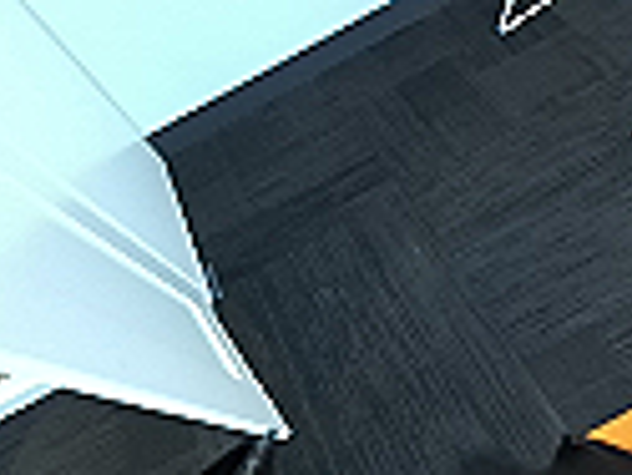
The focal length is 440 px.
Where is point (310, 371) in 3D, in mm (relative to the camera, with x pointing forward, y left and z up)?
(947, 9, -288)

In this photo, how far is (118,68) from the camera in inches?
45.05

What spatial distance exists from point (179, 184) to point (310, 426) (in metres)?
0.770

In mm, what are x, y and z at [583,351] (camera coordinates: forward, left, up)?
(820, -519, -220)

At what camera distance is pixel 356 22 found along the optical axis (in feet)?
4.337

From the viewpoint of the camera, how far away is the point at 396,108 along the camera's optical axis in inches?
47.62

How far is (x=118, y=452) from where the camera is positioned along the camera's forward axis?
990 mm

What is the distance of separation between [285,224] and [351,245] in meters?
0.186

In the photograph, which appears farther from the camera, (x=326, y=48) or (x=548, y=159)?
(x=326, y=48)

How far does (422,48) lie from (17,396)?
4.594 ft

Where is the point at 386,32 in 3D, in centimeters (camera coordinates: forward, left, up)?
(134.1, -21.8, 62.6)

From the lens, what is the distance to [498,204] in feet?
3.287

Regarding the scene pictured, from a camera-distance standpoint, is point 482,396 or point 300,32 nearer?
point 482,396

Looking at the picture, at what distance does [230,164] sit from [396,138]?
47.6cm

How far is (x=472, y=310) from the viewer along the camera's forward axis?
2.990 ft

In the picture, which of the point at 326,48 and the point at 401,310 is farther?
the point at 326,48

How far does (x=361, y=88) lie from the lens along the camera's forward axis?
50.23 inches

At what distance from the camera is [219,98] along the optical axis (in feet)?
4.322

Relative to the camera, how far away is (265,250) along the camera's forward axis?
1.114 metres

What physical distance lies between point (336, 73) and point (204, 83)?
0.384 m

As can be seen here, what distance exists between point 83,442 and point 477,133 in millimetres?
1190
